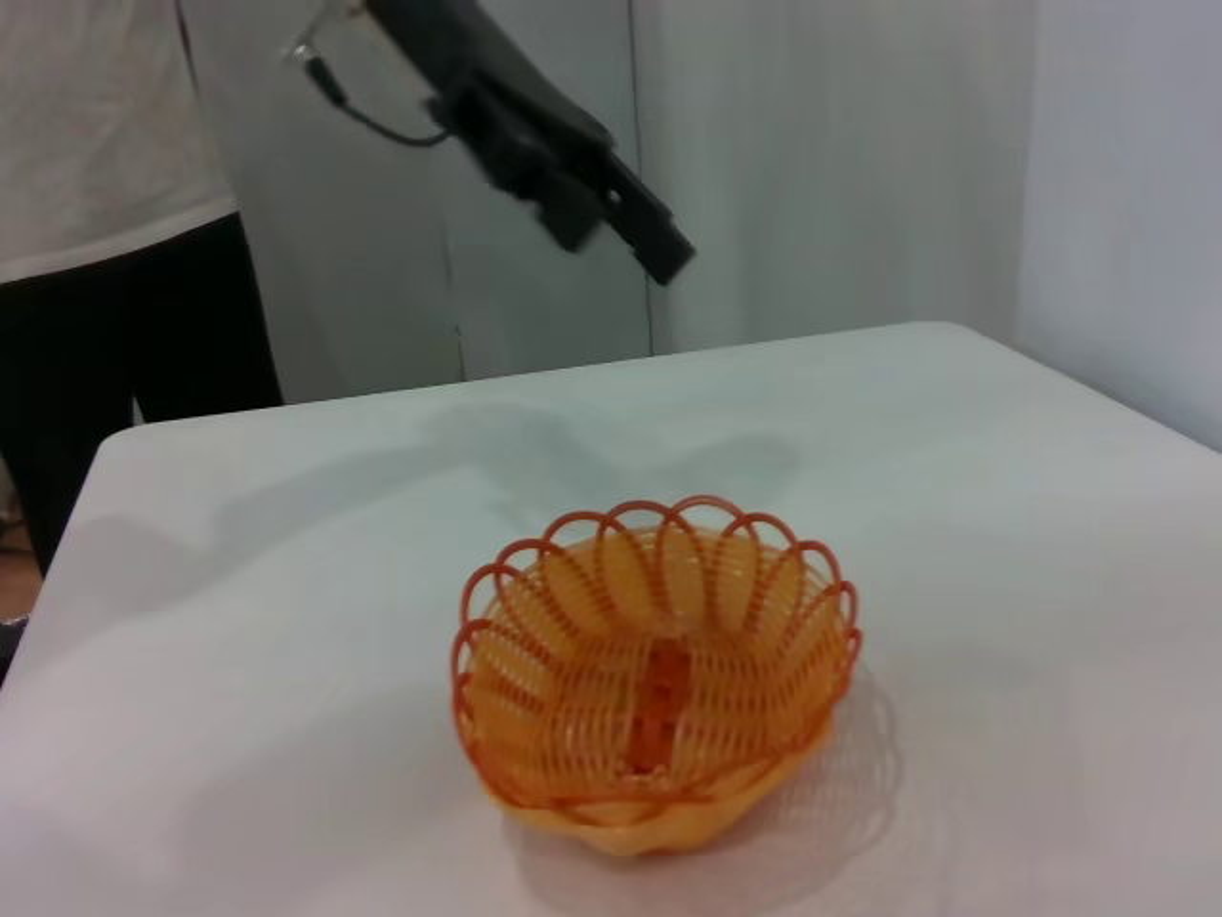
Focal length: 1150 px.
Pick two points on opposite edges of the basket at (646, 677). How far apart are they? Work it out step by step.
True size ≈ 13.5 cm
Edge pixels: (453, 690), (853, 663)
Apparent size = √((853 − 453)² + (690 − 663)²) = 401 px
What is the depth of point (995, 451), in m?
0.648
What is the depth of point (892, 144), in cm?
112.5
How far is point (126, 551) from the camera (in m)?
0.568
